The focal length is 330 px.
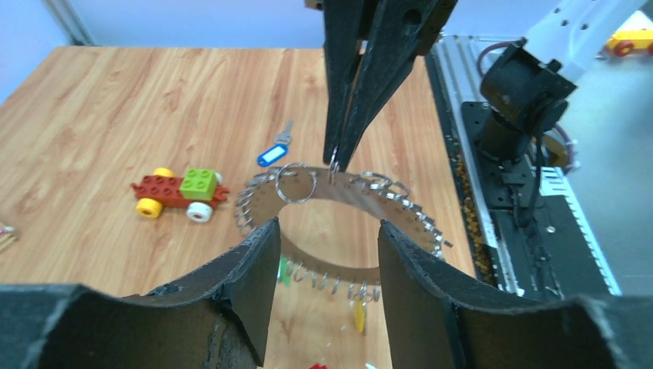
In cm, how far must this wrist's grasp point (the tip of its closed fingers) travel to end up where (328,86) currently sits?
6.5

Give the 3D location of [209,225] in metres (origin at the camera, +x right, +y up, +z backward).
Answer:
(-0.149, -0.046, -0.404)

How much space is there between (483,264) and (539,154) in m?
0.161

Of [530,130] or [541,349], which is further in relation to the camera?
[530,130]

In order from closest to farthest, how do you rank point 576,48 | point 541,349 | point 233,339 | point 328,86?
point 541,349
point 233,339
point 328,86
point 576,48

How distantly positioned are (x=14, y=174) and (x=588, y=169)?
2.597 ft

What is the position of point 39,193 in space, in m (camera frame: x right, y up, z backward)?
(-0.385, -0.007, -0.433)

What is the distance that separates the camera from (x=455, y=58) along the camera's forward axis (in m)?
0.616

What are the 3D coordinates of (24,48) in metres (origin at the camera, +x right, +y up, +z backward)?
(-0.544, 0.247, -0.582)

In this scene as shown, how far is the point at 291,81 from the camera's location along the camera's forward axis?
0.573 m

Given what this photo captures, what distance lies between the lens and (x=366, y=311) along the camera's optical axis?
0.344 meters

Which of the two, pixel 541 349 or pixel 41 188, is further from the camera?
pixel 41 188

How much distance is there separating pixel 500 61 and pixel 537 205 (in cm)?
18.3

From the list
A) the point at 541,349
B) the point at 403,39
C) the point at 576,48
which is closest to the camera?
the point at 541,349

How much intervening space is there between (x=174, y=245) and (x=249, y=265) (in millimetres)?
341

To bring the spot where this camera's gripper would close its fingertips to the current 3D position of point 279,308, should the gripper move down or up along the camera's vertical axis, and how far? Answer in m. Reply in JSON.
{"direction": "down", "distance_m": 0.109}

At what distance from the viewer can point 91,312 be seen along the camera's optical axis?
3.6 centimetres

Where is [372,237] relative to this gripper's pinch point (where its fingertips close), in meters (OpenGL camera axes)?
(0.049, -0.042, -0.246)

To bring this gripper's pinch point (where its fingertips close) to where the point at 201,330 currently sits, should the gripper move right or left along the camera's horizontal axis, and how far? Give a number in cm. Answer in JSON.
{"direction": "left", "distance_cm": 2.1}

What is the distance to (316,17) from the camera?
2.132ft

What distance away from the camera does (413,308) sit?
8.7cm

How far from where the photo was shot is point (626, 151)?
1.567ft

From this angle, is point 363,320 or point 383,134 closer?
point 363,320

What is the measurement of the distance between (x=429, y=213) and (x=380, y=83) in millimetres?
296

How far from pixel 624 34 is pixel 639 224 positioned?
1.400 feet

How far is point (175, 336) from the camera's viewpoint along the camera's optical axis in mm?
50

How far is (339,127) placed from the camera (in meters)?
0.164
